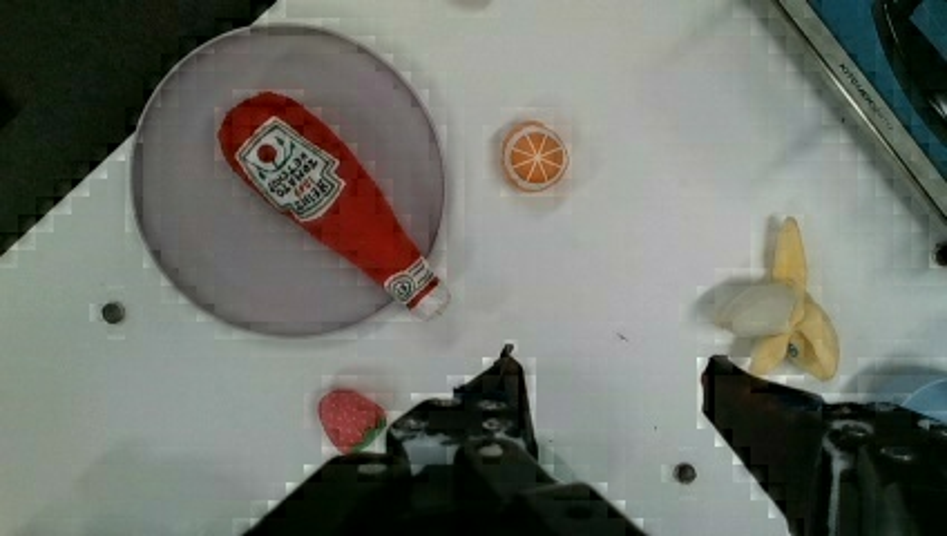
**Width across the strawberry, please. Report lengths in inches. Answer in a sentence.**
The real width of the strawberry is roughly 2.1 inches.

**What's the orange slice's width, in inches? Answer in a sentence.**
The breadth of the orange slice is about 2.1 inches.

**Find the distance between the plate and the camera. Report lengths in inches. Answer in a sentence.**
The distance between the lens and the plate is 21.2 inches.

**How distant is the plate at column 202, row 269 from the ketchup at column 329, row 204, in inches? Answer in a sentence.**
The straight-line distance between the ketchup and the plate is 5.0 inches.

